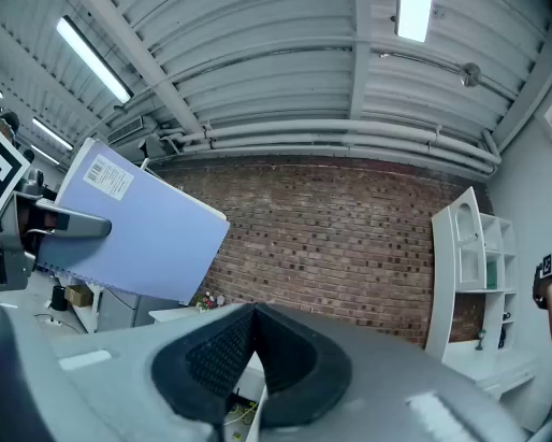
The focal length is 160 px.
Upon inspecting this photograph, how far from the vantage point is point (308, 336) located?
6.6cm

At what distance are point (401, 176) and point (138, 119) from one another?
326.1 cm

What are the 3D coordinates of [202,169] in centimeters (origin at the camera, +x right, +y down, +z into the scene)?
(-97.4, -70.3, 198.4)

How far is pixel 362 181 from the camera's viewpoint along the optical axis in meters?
1.518

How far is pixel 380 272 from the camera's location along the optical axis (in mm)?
1210

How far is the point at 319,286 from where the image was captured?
4.147ft

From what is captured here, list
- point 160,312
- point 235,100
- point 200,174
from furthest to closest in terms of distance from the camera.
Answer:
point 200,174, point 235,100, point 160,312

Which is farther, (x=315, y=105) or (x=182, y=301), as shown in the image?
(x=315, y=105)

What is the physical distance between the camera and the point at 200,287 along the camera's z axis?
141.9 centimetres

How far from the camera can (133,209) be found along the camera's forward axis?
0.173 meters

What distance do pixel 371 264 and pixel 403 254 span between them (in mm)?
313

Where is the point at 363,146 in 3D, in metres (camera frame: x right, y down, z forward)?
(0.882, -0.730, 1.469)

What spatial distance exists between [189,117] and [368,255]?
8.006 feet

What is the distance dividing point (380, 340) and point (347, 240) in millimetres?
1417

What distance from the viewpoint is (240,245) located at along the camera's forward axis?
1.508 m

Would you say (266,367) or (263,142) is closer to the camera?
(266,367)

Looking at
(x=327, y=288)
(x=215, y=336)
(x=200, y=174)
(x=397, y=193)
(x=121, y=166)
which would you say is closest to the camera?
(x=215, y=336)

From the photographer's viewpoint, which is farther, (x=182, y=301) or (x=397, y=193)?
(x=397, y=193)

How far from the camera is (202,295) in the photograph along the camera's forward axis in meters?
1.387

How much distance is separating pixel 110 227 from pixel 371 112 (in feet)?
6.741

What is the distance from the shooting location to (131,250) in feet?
0.575

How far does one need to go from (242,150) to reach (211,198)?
0.662m

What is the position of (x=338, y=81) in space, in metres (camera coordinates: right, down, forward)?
(0.609, -1.265, 1.196)
